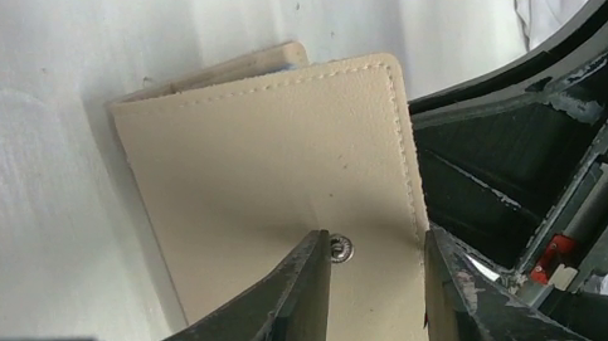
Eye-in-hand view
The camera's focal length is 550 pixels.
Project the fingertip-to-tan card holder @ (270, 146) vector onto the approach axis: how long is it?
0.7 inches
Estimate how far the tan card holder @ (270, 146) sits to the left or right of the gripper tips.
1.1 inches to the left
